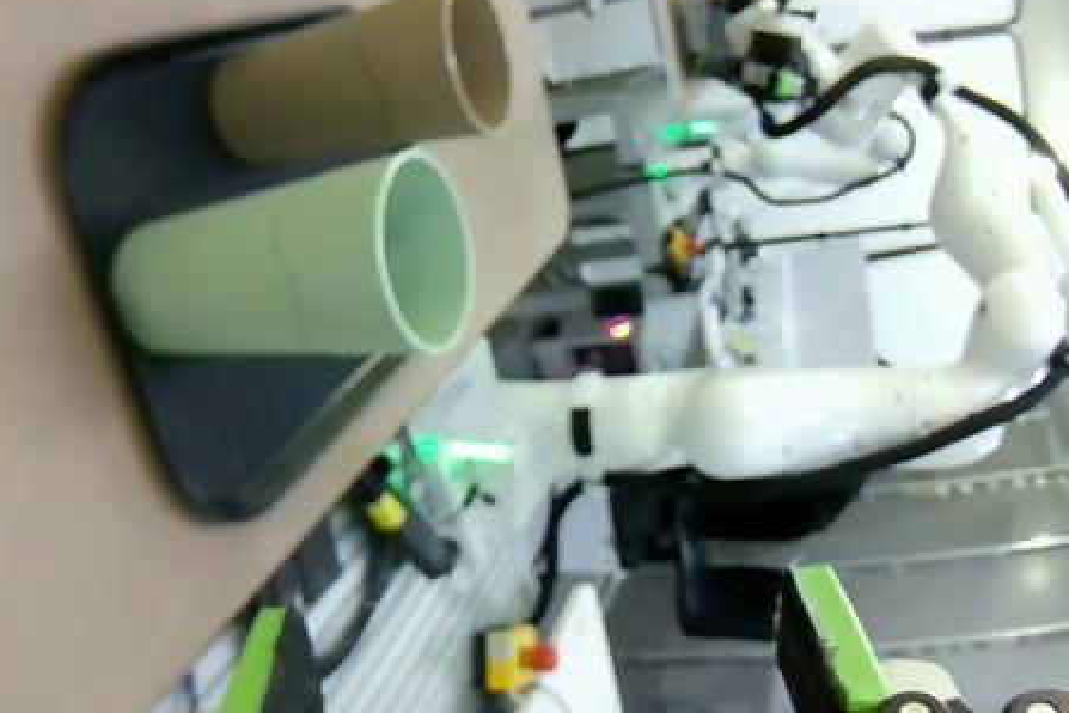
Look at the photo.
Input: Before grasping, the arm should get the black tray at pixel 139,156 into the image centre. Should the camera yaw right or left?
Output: left
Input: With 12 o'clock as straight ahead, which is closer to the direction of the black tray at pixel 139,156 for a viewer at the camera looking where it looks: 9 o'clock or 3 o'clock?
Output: 9 o'clock
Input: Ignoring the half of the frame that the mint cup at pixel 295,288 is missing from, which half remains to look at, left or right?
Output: left
